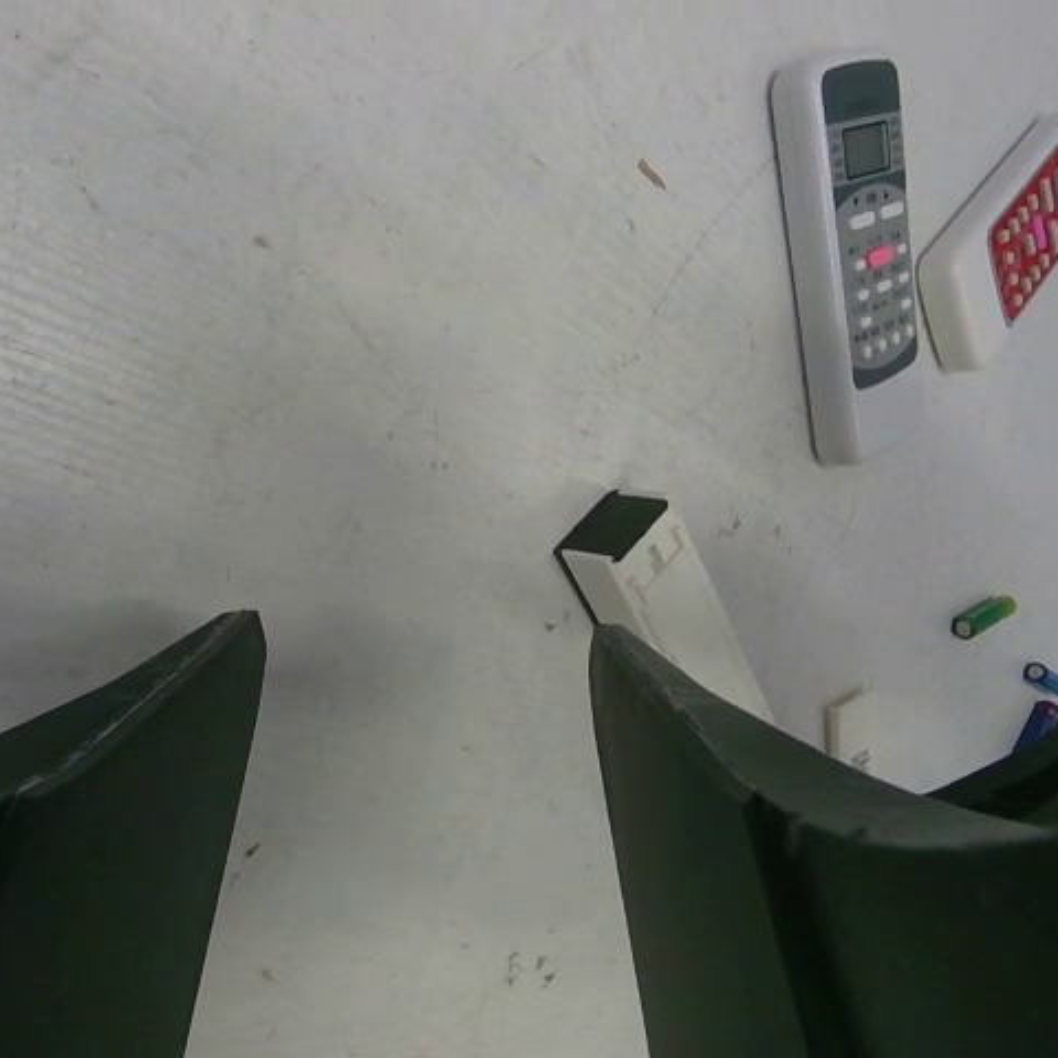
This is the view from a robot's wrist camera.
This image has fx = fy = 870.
whats closer to the camera the green-yellow battery at pixel [997, 607] or the narrow white remote at pixel [836, 104]
=> the narrow white remote
Can you tell how far the blue battery at pixel [1041, 677] is from the camera?
=> 43.6 cm
So how long's the narrow white remote at pixel [836, 104]?
=> 12.7 cm
Between the narrow white remote at pixel [836, 104] and the blue battery at pixel [1041, 677], what's the distance?
=> 32.3 cm
